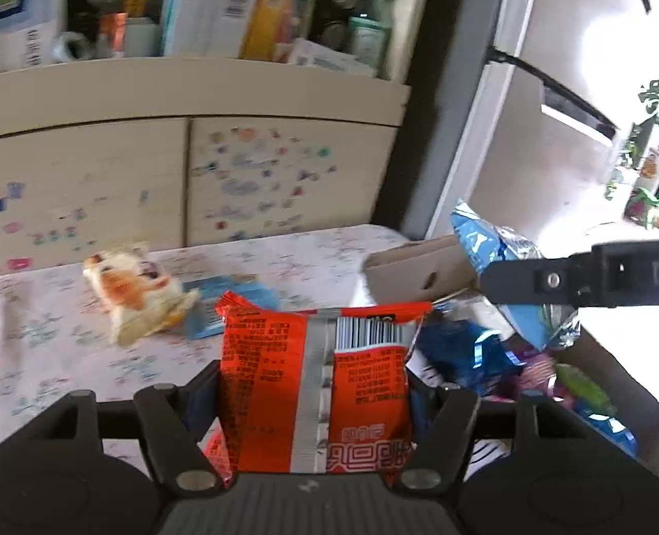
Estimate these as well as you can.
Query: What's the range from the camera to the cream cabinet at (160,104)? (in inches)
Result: 11.9
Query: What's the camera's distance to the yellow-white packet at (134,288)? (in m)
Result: 0.270
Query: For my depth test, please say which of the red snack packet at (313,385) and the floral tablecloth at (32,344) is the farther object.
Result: floral tablecloth
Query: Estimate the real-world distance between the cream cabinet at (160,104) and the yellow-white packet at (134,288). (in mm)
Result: 170
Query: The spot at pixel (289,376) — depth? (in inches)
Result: 4.5
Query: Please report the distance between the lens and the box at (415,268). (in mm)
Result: 324
